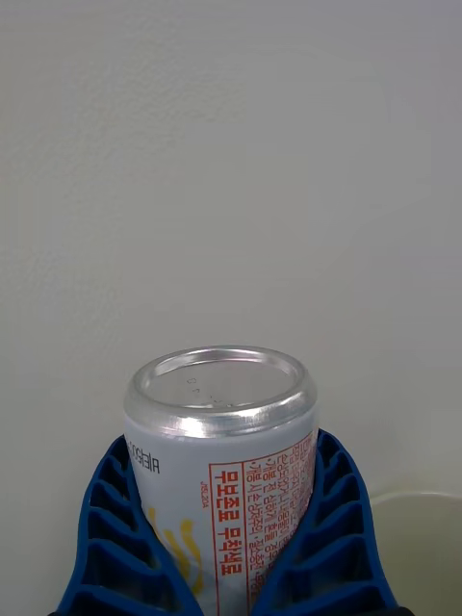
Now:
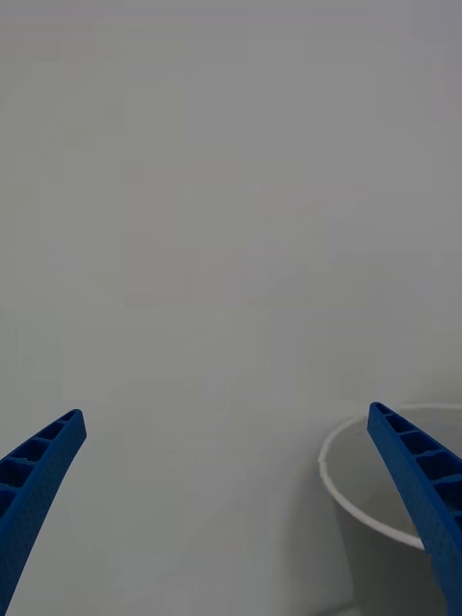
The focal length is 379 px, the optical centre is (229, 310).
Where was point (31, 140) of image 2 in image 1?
out of view
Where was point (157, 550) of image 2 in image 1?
out of view
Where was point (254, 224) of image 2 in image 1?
out of view
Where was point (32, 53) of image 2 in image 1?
out of view
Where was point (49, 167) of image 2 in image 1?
out of view
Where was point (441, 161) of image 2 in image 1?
[277, 202]
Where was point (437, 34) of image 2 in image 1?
out of view
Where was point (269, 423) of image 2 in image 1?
out of view
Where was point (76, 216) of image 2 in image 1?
out of view
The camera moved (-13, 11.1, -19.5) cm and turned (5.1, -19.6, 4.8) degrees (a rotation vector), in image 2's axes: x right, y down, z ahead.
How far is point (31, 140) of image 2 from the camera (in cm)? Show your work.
In image 1: out of view, so can't triangulate
Depth: about 32.4 cm
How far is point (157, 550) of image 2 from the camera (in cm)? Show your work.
In image 1: out of view, so can't triangulate
Depth: about 38.9 cm
